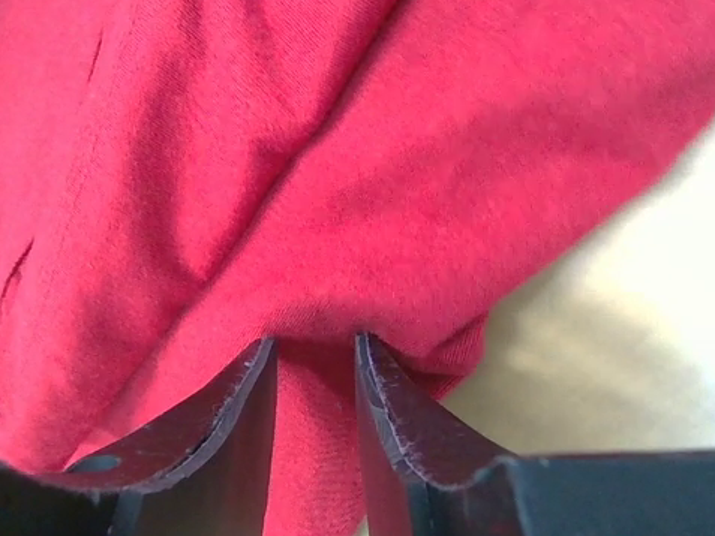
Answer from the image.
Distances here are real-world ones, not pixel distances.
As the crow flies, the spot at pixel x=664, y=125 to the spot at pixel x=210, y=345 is 11.7 centimeters.
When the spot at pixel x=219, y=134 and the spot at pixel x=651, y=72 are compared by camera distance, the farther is the spot at pixel x=219, y=134.
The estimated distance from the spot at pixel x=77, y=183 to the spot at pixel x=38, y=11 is 7.0 centimeters.
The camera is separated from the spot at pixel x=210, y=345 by 15.6 centimeters.
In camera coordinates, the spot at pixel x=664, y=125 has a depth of 11.8 centimeters.
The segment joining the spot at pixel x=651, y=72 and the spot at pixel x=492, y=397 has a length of 7.7 centimeters.
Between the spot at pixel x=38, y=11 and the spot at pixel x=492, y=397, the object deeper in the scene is the spot at pixel x=38, y=11.
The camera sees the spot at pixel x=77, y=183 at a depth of 15.2 centimeters.
